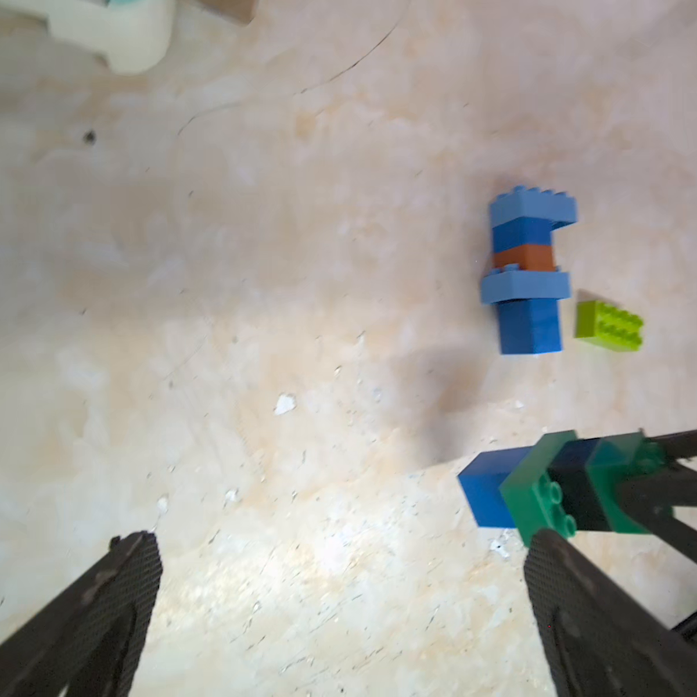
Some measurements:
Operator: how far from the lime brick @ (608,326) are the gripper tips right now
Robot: 34.4cm.
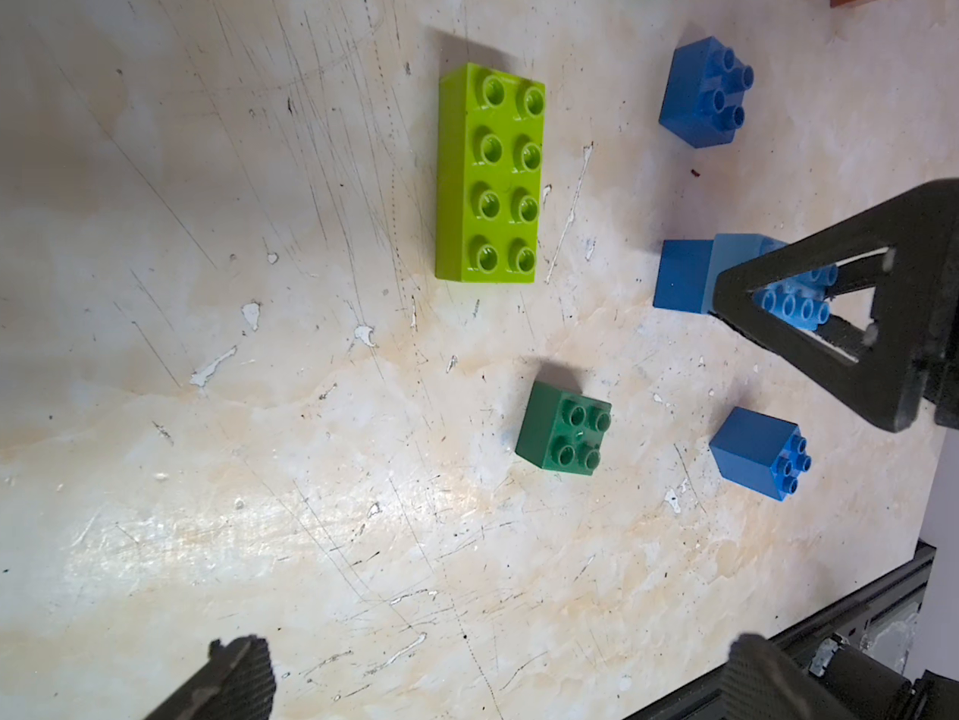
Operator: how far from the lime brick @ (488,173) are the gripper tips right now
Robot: 13.6cm.
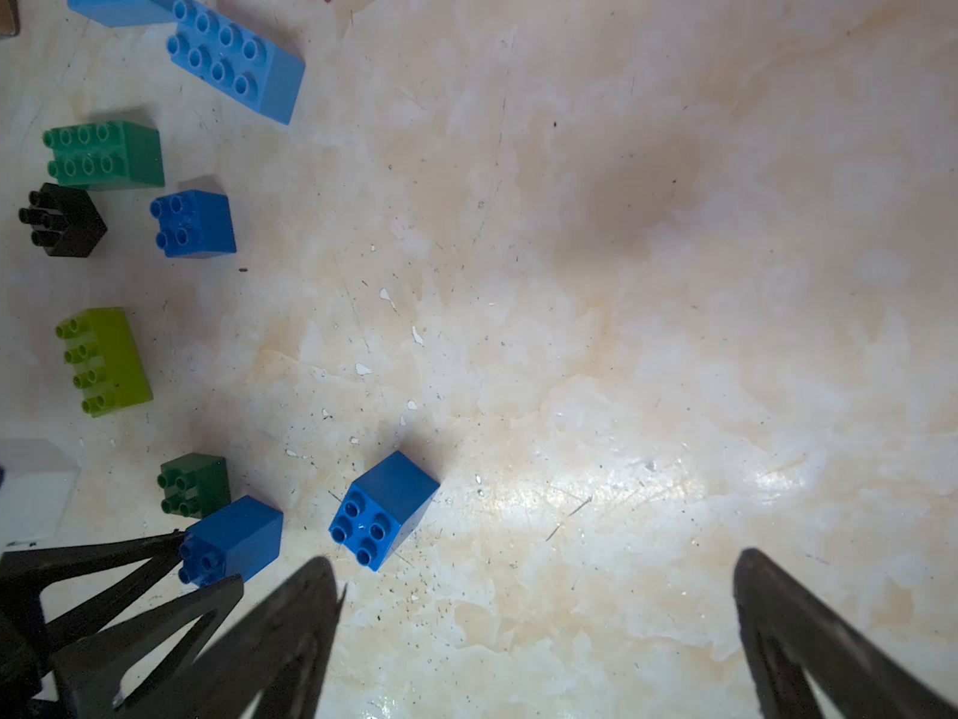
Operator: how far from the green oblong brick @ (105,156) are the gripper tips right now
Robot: 32.3cm.
